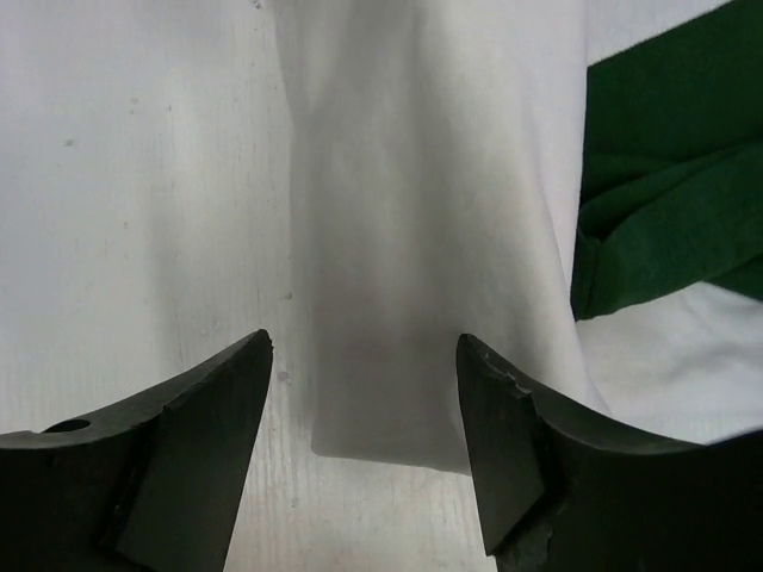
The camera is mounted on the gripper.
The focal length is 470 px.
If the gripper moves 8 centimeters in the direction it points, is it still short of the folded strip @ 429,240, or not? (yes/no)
No
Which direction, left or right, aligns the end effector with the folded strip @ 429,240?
Right
